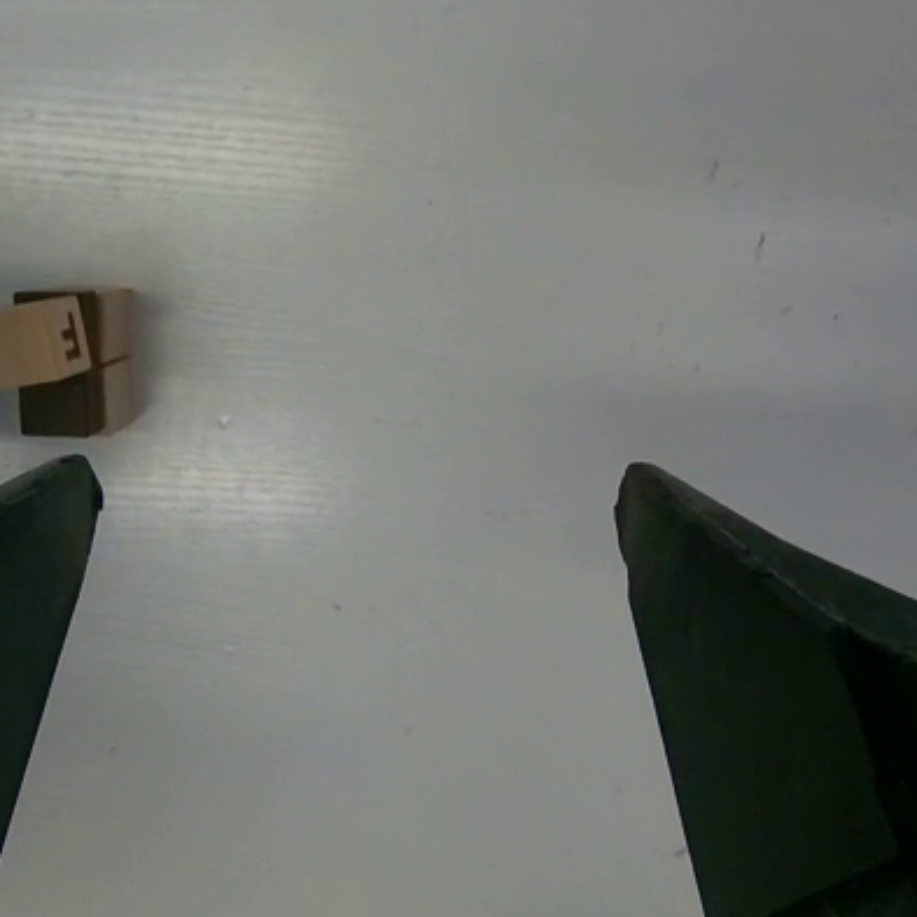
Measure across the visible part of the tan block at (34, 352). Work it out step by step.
Physical size ≈ 2.9 cm
Edge pixels: (25, 305), (40, 383)
Apparent size = sqrt((40 - 25)^2 + (383 - 305)^2) = 79 px
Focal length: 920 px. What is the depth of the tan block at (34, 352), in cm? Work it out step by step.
Depth = focal length * physical size / apparent size = 920 * 2.9 / 79 = 33.8 cm
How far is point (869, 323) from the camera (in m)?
0.374
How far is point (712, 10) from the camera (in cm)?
36.3
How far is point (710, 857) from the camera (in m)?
0.107
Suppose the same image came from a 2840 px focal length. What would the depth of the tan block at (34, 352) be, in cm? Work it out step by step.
Depth = focal length * physical size / apparent size = 2840 * 2.9 / 79 = 104.3 cm
